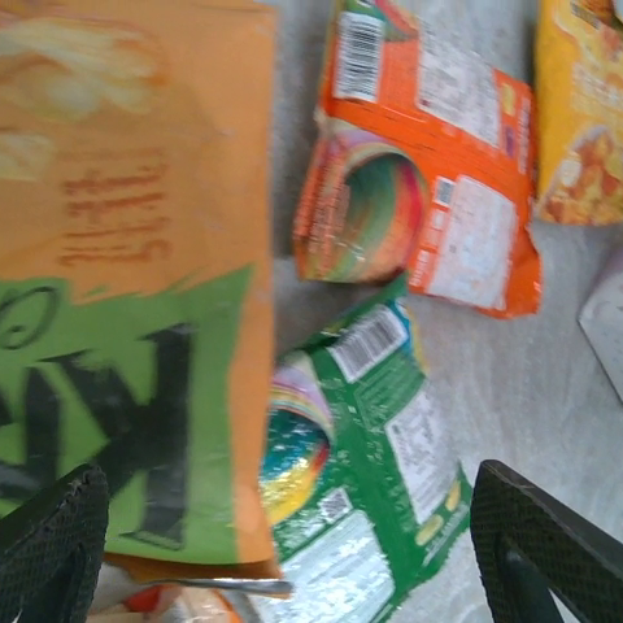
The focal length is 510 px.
Q1. If the camera were pointing due south, would the green packet @ 383,518 be east or west of the yellow-orange chips packet @ 586,48?
A1. east

Q2. Starting a slow upward pan at the bottom of the picture, which would a viewer see before the other: the green packet @ 383,518 or the yellow-orange chips packet @ 586,48?
A2. the green packet

Q3. If the yellow-orange chips packet @ 586,48 is pushed straight away from the green packet @ 383,518, which way does the yellow-orange chips packet @ 586,48 slide in the image, right or left?
A3. right

